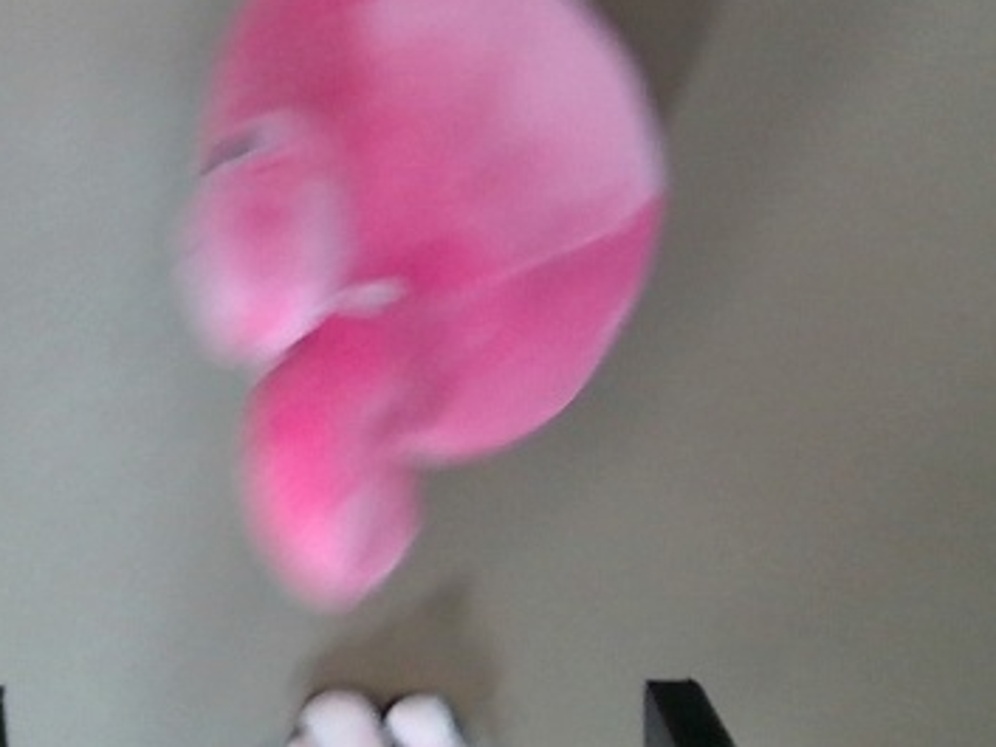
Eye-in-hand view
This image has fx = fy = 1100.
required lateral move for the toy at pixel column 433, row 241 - Right.
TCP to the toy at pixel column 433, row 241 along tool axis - 16.2 centimeters.
